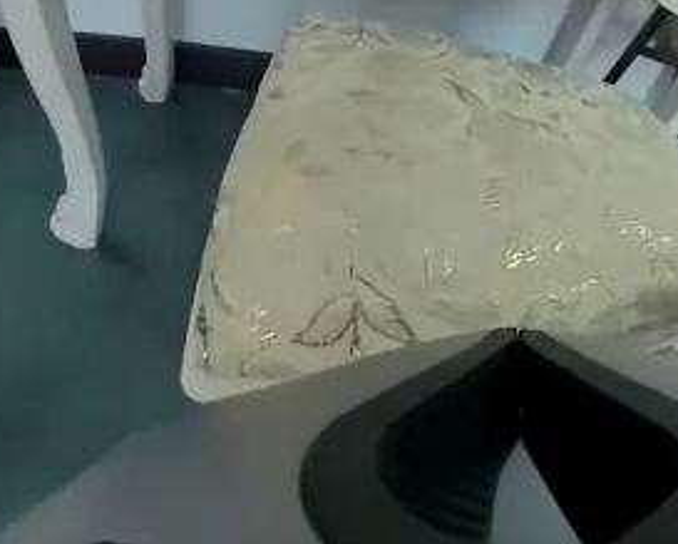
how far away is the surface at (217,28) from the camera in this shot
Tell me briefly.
815 millimeters or so.
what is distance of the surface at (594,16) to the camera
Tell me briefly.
It's roughly 574 millimeters from the lens.
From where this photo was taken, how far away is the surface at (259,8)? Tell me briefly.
Looks like 766 millimeters.
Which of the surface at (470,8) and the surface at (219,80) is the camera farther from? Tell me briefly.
It would be the surface at (219,80).
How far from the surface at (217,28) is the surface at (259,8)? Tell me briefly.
About 116 millimeters, straight-line.
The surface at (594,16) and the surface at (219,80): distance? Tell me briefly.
It comes to 953 millimeters.
